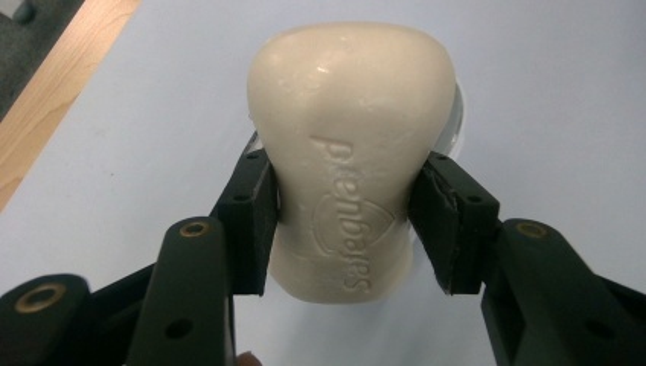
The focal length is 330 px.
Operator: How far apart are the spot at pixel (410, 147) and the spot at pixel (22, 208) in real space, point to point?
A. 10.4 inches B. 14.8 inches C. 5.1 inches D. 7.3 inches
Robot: A. 10.4 inches
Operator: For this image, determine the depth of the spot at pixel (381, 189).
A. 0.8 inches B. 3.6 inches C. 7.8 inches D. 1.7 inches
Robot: B. 3.6 inches
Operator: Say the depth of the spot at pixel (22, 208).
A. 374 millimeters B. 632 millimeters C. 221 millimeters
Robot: C. 221 millimeters
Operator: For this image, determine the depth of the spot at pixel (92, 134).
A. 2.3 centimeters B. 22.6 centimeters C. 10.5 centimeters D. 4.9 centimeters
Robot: B. 22.6 centimeters
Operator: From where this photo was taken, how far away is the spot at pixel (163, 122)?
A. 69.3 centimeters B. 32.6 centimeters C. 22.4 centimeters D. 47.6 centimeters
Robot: C. 22.4 centimeters
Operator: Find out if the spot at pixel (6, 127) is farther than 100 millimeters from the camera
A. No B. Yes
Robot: B. Yes
